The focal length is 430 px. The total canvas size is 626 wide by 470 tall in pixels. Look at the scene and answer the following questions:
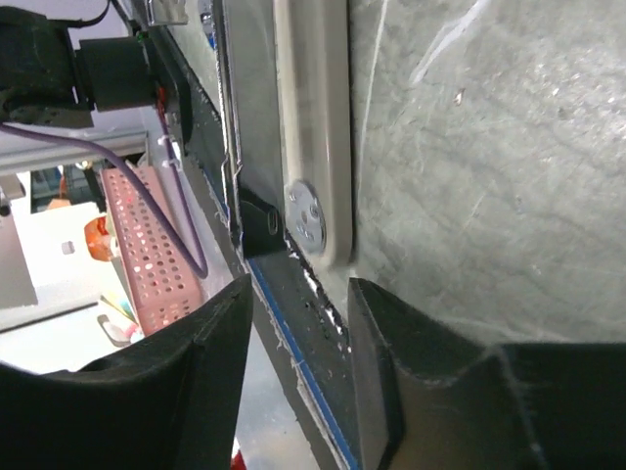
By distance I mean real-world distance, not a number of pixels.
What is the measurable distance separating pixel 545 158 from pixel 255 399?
358 millimetres

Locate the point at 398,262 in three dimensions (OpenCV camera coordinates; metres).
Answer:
(0.026, 0.008, 0.127)

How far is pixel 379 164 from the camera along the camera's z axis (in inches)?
4.88

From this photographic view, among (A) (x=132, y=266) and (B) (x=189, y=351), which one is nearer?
(B) (x=189, y=351)

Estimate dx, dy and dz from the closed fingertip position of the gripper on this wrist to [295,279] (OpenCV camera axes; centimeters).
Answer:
(-0.5, 0.4, 6.5)

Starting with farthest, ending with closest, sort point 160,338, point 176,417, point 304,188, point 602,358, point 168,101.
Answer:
point 168,101, point 304,188, point 160,338, point 176,417, point 602,358

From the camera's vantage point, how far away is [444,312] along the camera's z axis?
113 mm

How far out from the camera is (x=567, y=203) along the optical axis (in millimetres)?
74

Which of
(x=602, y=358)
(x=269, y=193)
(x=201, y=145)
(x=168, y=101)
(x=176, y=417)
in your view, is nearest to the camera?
(x=602, y=358)

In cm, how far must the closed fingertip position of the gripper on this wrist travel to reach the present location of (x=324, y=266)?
1.7

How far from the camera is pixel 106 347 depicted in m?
2.993

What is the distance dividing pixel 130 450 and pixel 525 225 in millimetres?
78

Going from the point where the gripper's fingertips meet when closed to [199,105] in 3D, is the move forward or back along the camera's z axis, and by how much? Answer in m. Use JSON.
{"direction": "forward", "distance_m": 0.164}

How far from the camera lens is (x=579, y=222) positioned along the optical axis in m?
0.073

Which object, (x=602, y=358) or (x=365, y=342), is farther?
(x=365, y=342)

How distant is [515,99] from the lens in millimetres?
78

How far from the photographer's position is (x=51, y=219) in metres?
3.103

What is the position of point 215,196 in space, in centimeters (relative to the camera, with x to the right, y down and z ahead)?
(-7.2, -2.9, 31.7)

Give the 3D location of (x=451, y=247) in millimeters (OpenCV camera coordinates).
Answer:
(34, 3, 104)

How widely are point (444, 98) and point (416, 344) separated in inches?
2.12

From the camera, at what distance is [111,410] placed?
0.048 metres

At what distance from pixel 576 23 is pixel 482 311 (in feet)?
0.204

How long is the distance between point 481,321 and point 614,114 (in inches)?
2.15

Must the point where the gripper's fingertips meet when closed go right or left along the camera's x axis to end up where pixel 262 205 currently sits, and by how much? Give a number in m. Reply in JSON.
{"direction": "left", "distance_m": 0.022}

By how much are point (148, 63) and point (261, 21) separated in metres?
0.249

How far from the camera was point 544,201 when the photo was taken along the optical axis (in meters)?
0.078

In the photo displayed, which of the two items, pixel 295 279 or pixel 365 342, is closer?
pixel 365 342
